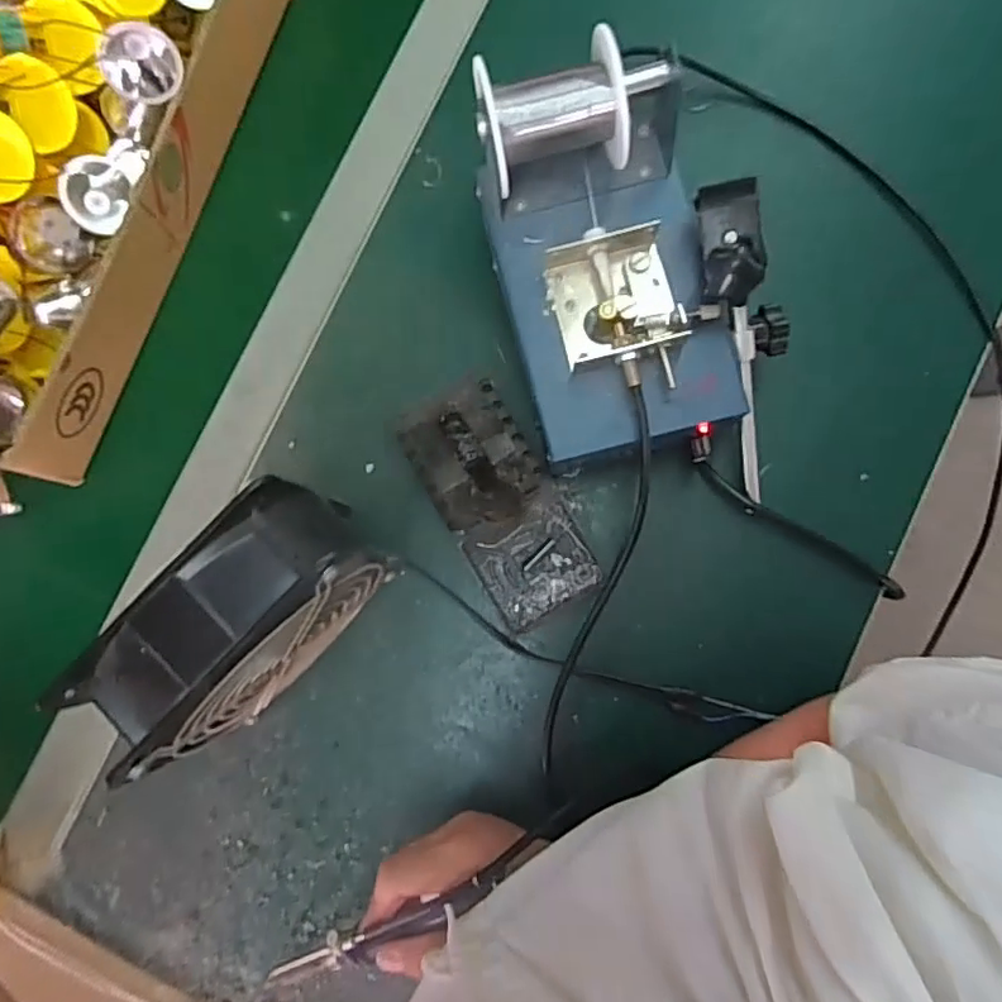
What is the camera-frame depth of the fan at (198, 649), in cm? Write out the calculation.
Edges: (107, 783), (358, 534)
Real span across the view ~ 18.4 cm
Apparent span = sqrt((358 - 107)**2 + (783 - 534)**2) = 354 px
Focal length ~ 710 px
Distance = focal length * real span / apparent span = 710 * 18.4 / 354 = 36.9 cm
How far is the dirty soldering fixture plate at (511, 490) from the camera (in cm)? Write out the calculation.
Edges: (438, 400), (563, 605)
Real span across the view ~ 14.3 cm
Apparent span = sqrt((563 - 438)**2 + (605 - 400)**2) = 240 px
Distance = focal length * real span / apparent span = 710 * 14.3 / 240 = 42.3 cm
